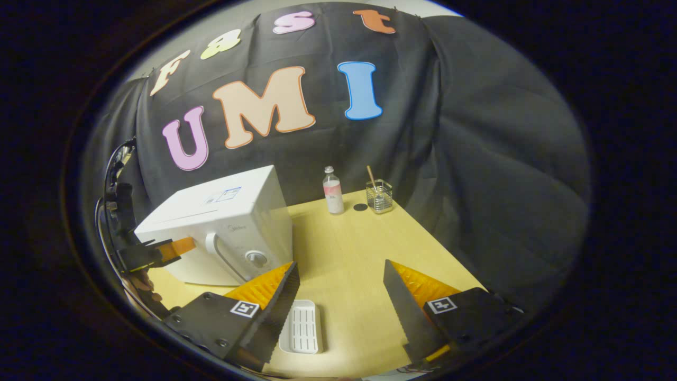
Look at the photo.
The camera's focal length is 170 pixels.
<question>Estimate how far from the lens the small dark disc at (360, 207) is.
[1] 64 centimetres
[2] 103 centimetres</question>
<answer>[1] 64 centimetres</answer>
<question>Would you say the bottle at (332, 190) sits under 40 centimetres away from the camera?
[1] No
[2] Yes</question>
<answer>[1] No</answer>
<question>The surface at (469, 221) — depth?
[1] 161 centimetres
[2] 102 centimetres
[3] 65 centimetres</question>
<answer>[3] 65 centimetres</answer>
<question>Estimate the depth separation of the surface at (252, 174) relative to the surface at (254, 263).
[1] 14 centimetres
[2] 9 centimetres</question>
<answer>[1] 14 centimetres</answer>
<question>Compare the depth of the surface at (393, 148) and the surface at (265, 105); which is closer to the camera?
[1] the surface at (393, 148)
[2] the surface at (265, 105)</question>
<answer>[2] the surface at (265, 105)</answer>
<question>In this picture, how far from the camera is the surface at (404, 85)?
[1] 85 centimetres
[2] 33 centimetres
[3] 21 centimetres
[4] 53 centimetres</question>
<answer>[4] 53 centimetres</answer>
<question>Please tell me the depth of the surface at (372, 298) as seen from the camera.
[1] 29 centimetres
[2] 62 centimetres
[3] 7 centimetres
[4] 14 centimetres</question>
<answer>[1] 29 centimetres</answer>
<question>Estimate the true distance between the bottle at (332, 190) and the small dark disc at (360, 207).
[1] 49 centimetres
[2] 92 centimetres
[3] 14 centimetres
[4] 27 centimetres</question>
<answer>[3] 14 centimetres</answer>
